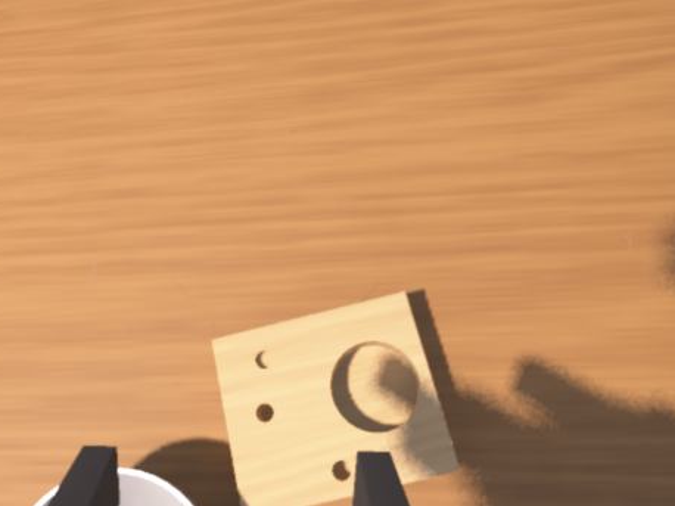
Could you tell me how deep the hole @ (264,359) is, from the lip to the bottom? 0.4cm.
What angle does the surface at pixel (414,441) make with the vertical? 90°.
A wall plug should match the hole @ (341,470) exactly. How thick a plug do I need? 0.8cm.
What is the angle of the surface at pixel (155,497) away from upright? 36°.
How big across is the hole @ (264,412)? 0.8cm.
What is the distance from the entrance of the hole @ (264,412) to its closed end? 1.4cm.
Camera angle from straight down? 18°.
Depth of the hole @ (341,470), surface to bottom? 1.0cm.
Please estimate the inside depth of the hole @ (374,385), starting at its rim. 1.5cm.
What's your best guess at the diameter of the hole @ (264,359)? 0.8cm.
